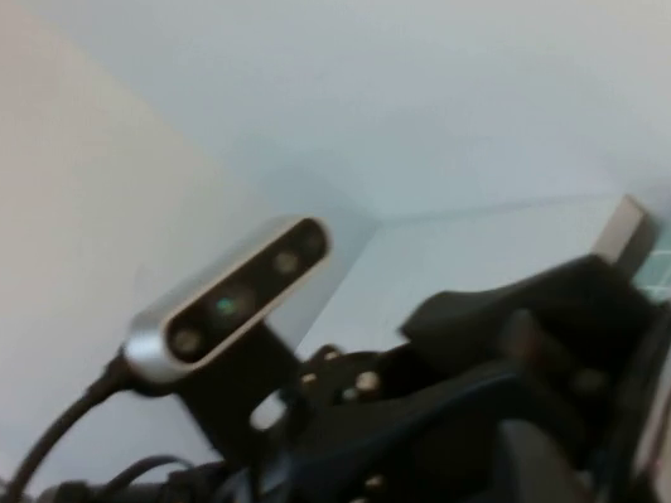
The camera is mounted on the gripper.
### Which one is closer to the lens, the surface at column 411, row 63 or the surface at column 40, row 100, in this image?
surface at column 411, row 63

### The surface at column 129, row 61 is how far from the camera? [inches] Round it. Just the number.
45

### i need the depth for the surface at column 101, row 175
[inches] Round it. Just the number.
43

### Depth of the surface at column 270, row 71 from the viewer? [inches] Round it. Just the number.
39

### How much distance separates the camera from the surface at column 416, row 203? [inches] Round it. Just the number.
45

